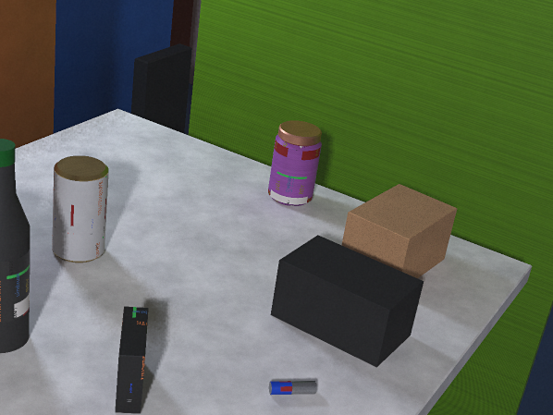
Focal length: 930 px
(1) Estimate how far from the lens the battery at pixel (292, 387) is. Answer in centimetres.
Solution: 99.3 cm
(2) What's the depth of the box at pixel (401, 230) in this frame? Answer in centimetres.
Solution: 119.2 cm
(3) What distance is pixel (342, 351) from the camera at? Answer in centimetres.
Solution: 108.3 cm
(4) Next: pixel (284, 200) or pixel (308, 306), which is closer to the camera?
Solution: pixel (308, 306)
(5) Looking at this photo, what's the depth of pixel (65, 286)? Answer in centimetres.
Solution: 112.5 cm
